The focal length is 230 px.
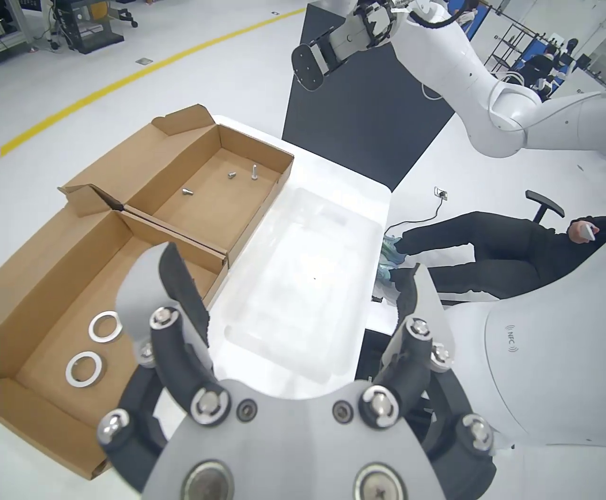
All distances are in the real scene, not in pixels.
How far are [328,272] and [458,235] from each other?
0.996m

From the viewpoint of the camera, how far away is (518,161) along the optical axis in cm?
277.8

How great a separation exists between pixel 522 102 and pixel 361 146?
886mm

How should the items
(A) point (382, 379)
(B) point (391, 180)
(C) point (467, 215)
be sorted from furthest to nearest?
(B) point (391, 180) > (C) point (467, 215) > (A) point (382, 379)

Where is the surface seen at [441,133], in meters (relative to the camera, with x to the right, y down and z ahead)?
(1.722, -1.412, 2.571)

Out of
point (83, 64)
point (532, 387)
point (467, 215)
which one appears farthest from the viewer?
point (83, 64)

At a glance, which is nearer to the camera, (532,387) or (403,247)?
(532,387)

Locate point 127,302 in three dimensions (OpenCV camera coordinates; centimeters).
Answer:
(-6.4, 1.9, 8.4)

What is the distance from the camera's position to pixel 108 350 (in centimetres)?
33.6

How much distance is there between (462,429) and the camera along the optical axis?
6.5cm

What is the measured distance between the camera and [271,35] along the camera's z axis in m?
2.991

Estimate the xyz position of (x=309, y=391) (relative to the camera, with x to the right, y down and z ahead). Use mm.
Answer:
(24, 229, 370)

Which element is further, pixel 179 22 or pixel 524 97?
pixel 179 22

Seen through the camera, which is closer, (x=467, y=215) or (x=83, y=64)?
(x=467, y=215)

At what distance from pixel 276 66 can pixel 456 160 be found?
2276 millimetres

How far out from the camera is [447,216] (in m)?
1.802

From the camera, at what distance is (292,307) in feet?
1.419

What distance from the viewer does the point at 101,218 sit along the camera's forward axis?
379 millimetres

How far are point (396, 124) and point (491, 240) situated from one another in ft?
2.312

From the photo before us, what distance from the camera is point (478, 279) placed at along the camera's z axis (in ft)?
3.043

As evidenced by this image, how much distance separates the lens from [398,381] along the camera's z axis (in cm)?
7.0

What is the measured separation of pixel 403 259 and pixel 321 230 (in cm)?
100.9

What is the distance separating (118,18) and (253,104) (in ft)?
7.075
